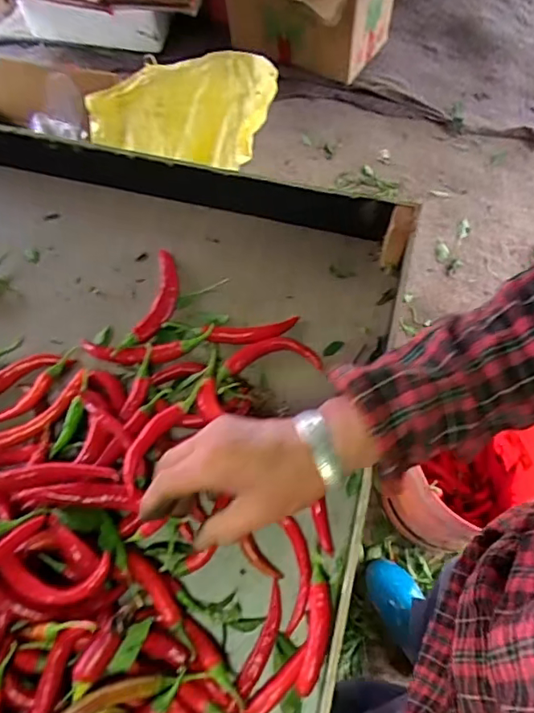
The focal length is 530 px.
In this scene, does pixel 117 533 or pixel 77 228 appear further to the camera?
pixel 77 228

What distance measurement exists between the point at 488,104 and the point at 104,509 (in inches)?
78.64

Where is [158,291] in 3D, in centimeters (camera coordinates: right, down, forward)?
(-11.9, -7.1, 57.7)

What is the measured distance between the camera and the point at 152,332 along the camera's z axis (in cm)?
55.8

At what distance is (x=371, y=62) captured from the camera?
1.934m

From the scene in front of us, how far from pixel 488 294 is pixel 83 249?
3.786 ft

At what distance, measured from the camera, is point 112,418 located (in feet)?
1.584

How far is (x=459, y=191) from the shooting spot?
5.491ft

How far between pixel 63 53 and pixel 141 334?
2.043 m

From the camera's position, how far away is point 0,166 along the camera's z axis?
26.72 inches

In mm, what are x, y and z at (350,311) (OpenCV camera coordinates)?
(91, -49, 575)

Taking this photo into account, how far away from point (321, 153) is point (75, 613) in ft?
5.314

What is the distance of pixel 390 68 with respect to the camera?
193.7cm

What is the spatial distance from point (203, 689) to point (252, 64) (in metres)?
0.942

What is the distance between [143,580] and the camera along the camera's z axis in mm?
438

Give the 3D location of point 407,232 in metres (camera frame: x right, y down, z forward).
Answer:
(0.147, -0.130, 0.553)

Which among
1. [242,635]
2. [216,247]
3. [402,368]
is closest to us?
[402,368]

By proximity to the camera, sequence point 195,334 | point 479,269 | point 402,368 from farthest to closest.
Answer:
point 479,269 → point 195,334 → point 402,368

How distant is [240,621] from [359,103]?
1806mm

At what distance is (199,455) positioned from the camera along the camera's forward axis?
33.6cm

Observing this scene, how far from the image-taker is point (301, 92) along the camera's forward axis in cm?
182.9

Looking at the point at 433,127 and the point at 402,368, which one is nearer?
the point at 402,368

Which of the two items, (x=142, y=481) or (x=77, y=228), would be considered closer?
(x=142, y=481)
